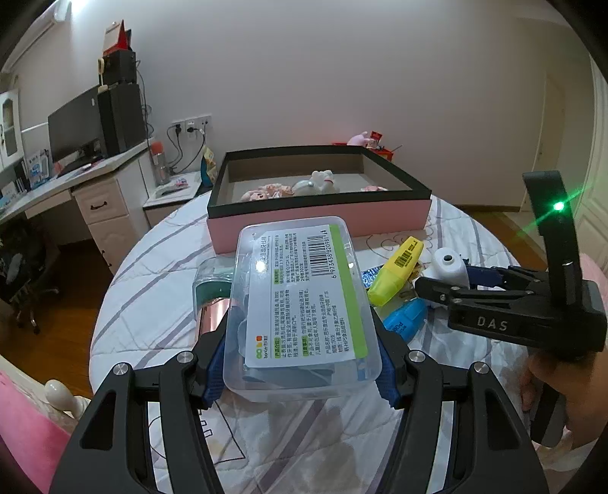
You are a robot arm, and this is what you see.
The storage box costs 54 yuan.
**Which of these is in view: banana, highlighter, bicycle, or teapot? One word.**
Highlighter

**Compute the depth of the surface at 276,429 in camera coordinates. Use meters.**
approx. 0.113 m

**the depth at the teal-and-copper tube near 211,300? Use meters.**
approx. 0.153 m

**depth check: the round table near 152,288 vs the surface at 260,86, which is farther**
the surface at 260,86

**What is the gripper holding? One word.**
Container

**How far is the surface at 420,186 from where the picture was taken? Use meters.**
approx. 0.283 m

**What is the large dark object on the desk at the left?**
It is a computer monitor.

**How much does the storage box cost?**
54 yuan

